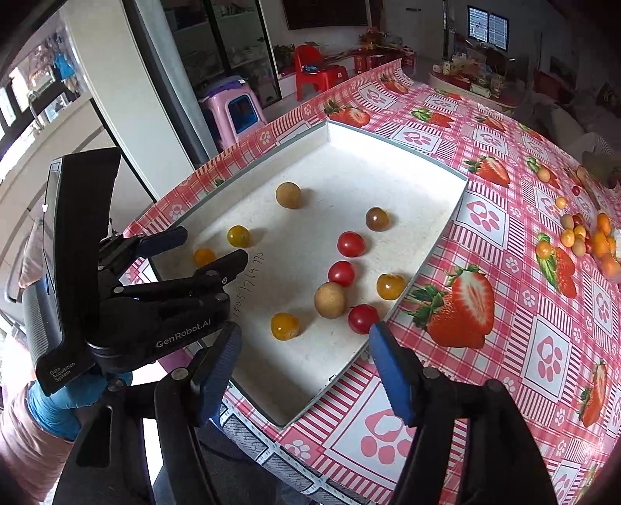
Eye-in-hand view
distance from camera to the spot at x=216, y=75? 117.5 cm
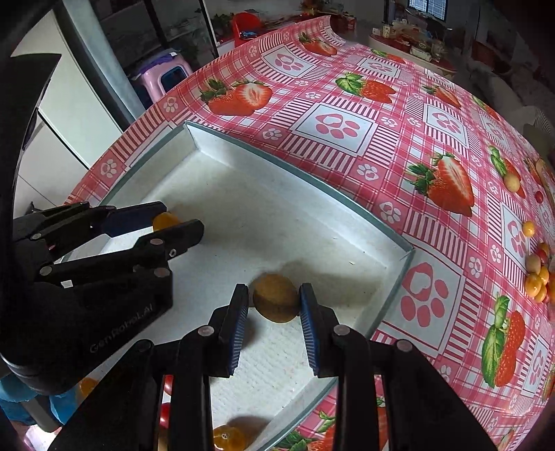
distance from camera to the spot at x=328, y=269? 13.2 cm
